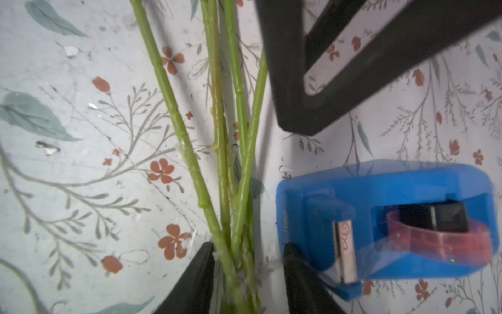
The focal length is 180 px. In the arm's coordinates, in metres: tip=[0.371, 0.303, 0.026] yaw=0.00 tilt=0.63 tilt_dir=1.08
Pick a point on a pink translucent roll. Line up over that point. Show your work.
Pink translucent roll: at (452, 247)
Going straight down, the gripper lands at: (245, 246)
Error right in the image ~ 0.085 m
Error up in the image ~ 0.009 m
Image right, in the arm's axes = (cos(yaw), sin(yaw)) = (cos(0.00), sin(0.00)) = (1.000, 0.000)
Image up, in the arm's axes = (-sin(yaw), cos(yaw)) = (0.000, 1.000)
Move = error right * image right + error up * image up = 0.085 * (1.000, 0.000) + 0.009 * (0.000, 1.000) = (0.085, 0.009) m
Goal = tip + move = (0.371, 0.303) + (0.085, 0.009) = (0.456, 0.312) m
Distance to move = sqrt(0.085**2 + 0.009**2) = 0.085 m
Lined up before the move (within 0.02 m)? 0.085 >= 0.02, so no
